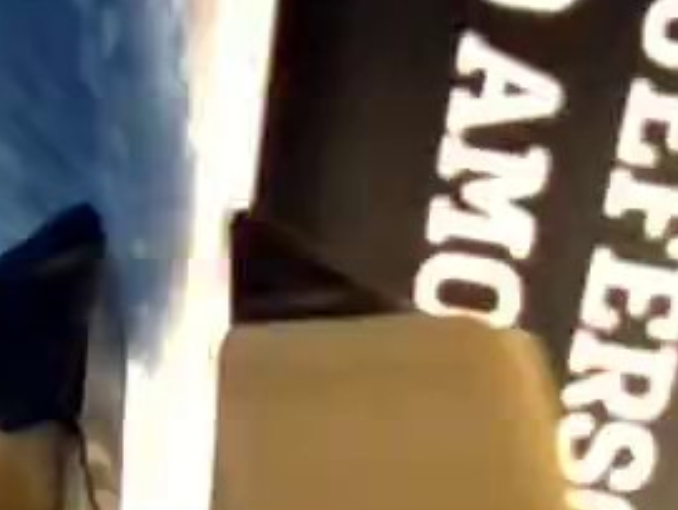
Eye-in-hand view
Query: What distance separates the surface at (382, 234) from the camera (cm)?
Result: About 35.4 cm.
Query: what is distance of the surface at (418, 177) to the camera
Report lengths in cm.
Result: About 34.9 cm from the camera.
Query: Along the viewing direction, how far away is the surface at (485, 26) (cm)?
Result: Maybe 33.7 cm.
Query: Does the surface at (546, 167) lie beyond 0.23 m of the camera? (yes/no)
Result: yes
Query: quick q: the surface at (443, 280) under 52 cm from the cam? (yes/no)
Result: yes
